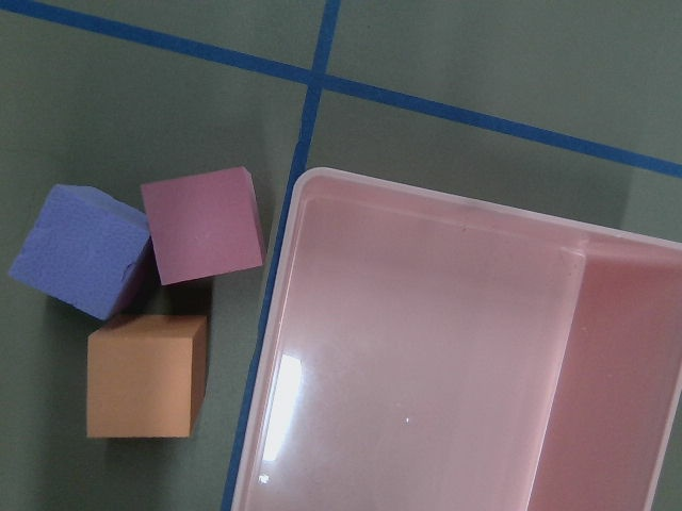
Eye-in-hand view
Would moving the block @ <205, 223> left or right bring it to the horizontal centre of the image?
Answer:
right
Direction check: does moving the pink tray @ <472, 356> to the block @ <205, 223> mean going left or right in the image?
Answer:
left
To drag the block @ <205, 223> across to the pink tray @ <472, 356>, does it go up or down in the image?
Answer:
down
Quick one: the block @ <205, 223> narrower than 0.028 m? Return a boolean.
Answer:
False
